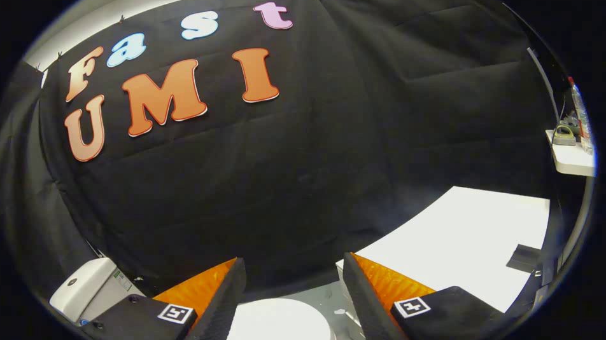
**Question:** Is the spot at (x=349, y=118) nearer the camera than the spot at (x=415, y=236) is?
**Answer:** no

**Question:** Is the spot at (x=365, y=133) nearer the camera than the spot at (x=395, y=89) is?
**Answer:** no

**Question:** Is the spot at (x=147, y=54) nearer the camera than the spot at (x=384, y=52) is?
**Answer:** yes

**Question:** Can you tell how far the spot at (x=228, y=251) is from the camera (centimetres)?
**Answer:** 90.2 centimeters

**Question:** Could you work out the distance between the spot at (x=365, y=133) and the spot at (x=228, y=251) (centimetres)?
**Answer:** 99.3 centimeters

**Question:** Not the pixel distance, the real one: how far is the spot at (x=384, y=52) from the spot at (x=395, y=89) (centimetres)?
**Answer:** 26.4 centimeters

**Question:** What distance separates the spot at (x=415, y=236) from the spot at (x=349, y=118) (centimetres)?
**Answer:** 82.2 centimeters

